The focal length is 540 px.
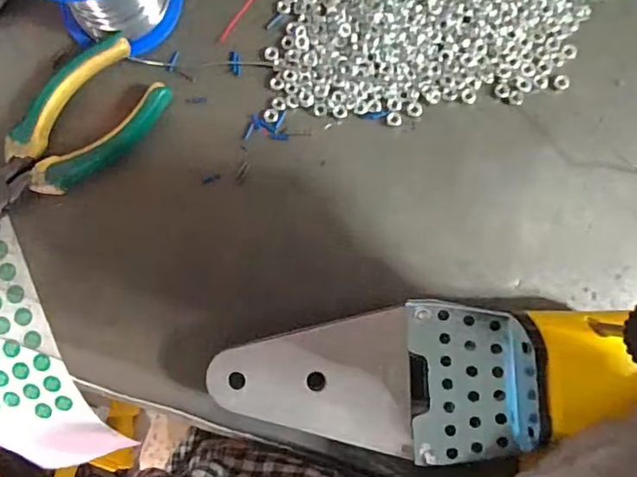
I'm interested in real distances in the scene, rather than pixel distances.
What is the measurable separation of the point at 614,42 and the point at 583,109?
37 mm

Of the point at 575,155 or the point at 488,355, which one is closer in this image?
the point at 488,355

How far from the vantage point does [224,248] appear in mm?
274

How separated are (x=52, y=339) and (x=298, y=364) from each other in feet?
0.431

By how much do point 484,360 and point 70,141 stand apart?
230 millimetres

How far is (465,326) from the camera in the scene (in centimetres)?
25.0

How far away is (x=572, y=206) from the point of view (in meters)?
0.285

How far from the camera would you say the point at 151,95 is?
0.261 metres

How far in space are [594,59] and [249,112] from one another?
6.78 inches

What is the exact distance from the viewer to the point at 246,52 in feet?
0.918

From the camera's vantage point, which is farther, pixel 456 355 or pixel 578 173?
pixel 578 173

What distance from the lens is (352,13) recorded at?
27.5cm

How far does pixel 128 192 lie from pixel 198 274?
0.183 ft

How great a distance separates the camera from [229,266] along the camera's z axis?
0.274m

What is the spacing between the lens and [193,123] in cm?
27.6

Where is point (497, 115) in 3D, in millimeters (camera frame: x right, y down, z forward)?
(87, -61, 286)

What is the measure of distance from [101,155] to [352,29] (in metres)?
0.142

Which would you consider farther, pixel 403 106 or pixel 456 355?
pixel 403 106

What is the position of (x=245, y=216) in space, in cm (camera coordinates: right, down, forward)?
(-3.8, -1.1, 27.6)

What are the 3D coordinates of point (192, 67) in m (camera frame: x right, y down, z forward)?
(-0.067, -0.091, 0.279)

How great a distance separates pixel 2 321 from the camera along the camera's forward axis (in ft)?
0.864
